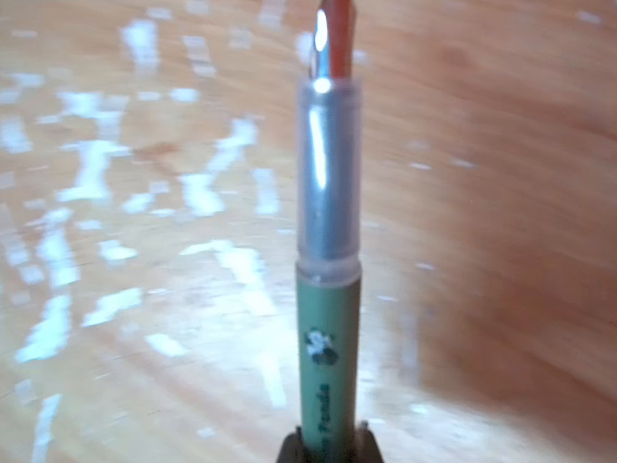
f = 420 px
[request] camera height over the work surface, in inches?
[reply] about 5.2 inches
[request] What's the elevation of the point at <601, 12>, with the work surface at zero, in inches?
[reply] about 0.0 inches
